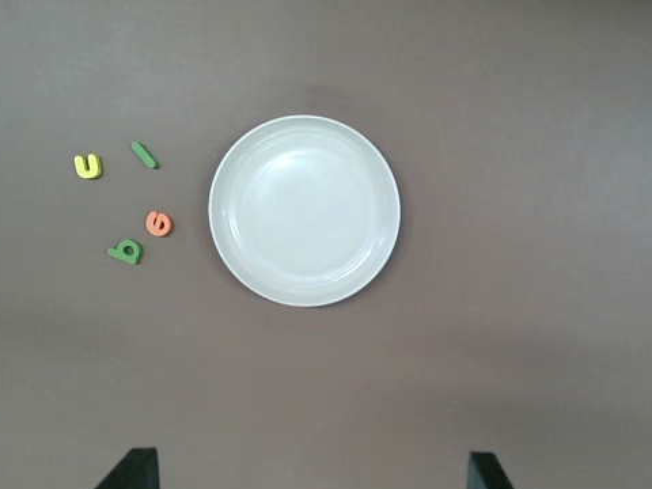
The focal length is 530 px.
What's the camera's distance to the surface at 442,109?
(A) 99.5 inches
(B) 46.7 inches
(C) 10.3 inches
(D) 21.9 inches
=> (D) 21.9 inches
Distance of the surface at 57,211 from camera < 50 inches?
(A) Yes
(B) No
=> (A) Yes
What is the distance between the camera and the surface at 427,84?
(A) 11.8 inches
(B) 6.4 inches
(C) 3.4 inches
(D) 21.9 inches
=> (D) 21.9 inches
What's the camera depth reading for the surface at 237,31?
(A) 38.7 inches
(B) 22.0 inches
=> (B) 22.0 inches
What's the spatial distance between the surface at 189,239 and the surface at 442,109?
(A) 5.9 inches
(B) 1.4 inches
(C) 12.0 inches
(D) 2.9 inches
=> (C) 12.0 inches
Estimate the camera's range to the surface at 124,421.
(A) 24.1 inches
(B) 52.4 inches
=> (A) 24.1 inches
